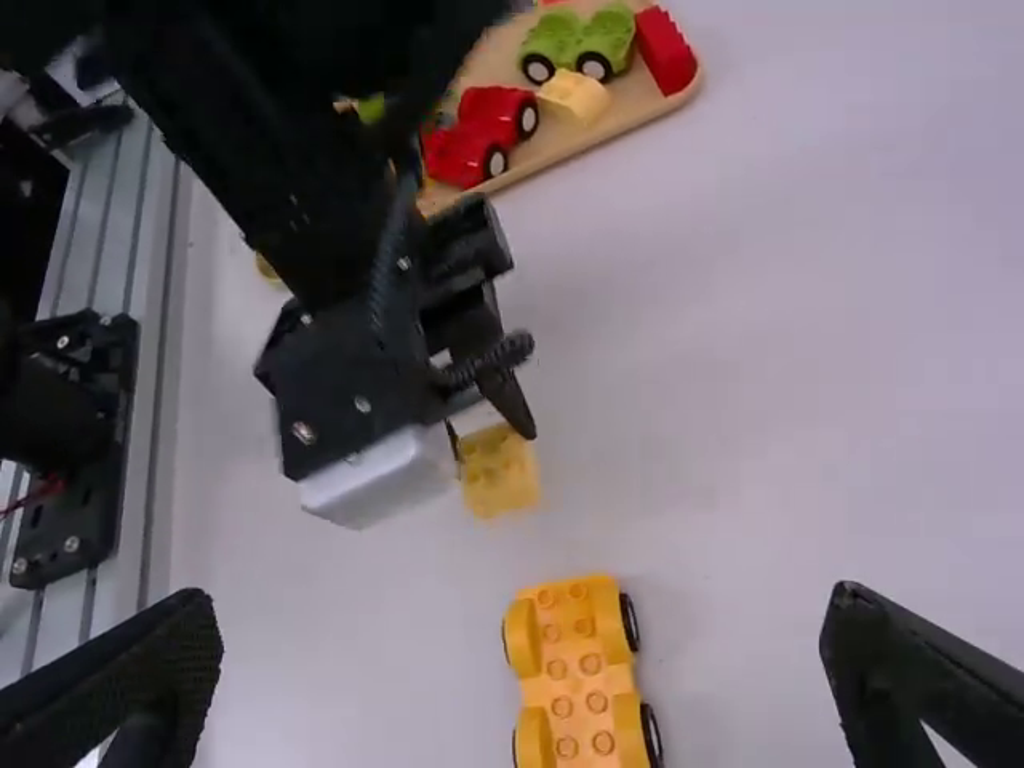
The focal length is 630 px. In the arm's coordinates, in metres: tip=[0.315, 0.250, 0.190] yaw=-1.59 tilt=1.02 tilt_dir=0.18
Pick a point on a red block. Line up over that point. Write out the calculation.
Red block: at (669, 60)
Where the gripper would land: (676, 716)
Gap right in the image ~ 0.054 m
Gap up in the image ~ 0.406 m
Image right, in the arm's axes = (cos(yaw), sin(yaw)) = (cos(-1.59), sin(-1.59)) = (-0.019, -1.000)
Image up, in the arm's axes = (-sin(yaw), cos(yaw)) = (1.000, -0.019)
Move = gap right * image right + gap up * image up = 0.054 * (-0.019, -1.000) + 0.406 * (1.000, -0.019) = (0.405, -0.062) m
Goal = tip + move = (0.315, 0.250) + (0.405, -0.062) = (0.720, 0.188) m
Distance to move = sqrt(0.405**2 + (-0.062)**2) = 0.410 m
Lined up before the move (within 0.02 m)? 0.410 >= 0.02, so no
